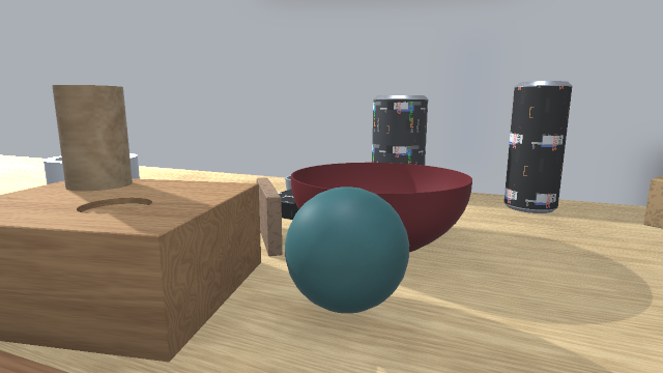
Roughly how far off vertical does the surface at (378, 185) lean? 23 degrees
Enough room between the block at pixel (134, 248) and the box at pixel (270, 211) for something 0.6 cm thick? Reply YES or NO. YES
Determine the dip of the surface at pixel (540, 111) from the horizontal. 90 degrees
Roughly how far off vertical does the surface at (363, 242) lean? 26 degrees
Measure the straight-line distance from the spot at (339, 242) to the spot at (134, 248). 8.7 cm
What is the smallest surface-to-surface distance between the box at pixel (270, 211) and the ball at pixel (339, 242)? 5.5 cm
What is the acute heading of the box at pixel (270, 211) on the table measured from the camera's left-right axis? 74 degrees
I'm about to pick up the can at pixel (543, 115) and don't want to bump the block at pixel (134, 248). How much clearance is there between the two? 28.4 cm
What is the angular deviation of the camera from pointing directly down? 79 degrees
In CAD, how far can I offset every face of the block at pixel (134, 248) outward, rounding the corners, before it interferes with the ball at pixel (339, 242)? 3.5 cm
